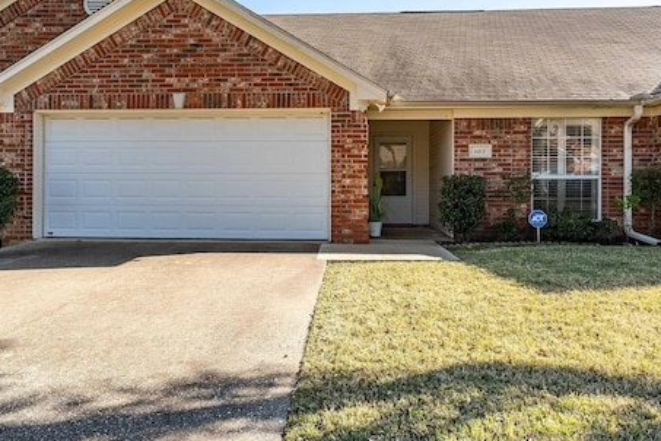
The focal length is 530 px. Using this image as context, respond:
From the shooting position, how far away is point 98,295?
19.4ft

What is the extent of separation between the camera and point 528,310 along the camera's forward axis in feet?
16.8

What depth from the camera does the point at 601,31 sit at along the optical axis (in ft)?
43.8

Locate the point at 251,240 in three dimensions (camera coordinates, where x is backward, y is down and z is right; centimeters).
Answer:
(-981, 36, -147)

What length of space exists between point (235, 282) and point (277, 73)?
4.38 metres

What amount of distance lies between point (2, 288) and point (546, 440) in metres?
6.12

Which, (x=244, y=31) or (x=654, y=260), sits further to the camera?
(x=244, y=31)

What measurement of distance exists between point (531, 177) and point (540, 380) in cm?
763

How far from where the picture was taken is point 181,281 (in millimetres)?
6615

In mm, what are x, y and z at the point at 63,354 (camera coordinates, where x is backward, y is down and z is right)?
(-4108, 1029, -2070)

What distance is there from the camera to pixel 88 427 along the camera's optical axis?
2978 mm

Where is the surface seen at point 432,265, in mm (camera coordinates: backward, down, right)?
(-7678, 634, 1474)

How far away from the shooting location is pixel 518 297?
18.5 ft

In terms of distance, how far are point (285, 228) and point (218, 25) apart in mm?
3882

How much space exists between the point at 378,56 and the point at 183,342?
9.46m

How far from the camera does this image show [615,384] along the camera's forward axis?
344cm

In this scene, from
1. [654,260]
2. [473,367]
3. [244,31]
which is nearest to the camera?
[473,367]

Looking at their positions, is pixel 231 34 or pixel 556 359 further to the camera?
pixel 231 34

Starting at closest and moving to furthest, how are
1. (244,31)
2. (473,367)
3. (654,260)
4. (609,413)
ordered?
(609,413) < (473,367) < (654,260) < (244,31)

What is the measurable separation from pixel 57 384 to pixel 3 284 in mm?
3710

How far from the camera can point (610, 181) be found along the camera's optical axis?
34.2 feet

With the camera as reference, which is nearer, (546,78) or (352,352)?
(352,352)

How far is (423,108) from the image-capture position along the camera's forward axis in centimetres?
1021
